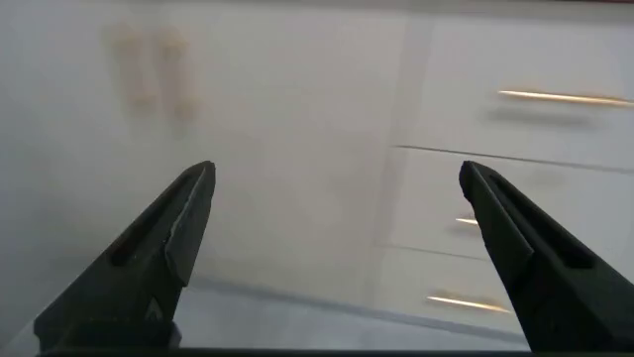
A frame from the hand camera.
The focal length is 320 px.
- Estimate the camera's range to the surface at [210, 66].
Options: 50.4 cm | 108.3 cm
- 50.4 cm
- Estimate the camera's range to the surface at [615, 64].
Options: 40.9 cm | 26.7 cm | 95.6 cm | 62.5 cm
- 40.9 cm
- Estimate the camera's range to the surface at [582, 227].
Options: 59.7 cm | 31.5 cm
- 59.7 cm
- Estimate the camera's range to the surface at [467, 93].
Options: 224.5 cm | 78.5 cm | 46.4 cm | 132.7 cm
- 46.4 cm
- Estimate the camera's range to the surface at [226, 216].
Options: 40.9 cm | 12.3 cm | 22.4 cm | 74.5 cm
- 74.5 cm
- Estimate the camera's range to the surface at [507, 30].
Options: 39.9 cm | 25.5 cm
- 39.9 cm
